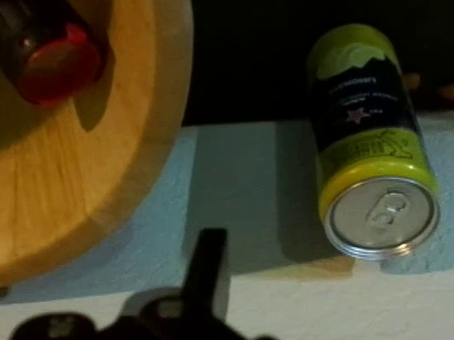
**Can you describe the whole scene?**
A rounded wooden surface fills the upper left, with a dark object with a red end resting on it. To the right, a yellow-green and black can shows its silver top, near a pale textured surface and a very dark area. Dark parts that look like a gripper poke in along the bottom edge.

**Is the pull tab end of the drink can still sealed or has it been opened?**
Still sealed

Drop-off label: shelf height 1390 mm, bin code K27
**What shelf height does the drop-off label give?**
The label gives a shelf height of 1390 mm.

**open gripper how much for the can @ column 365, row 111, in millimeters?**
Width-wise, the can @ column 365, row 111 comes in at 50 mm.

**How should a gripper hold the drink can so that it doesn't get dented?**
Gently, around the middle of its side

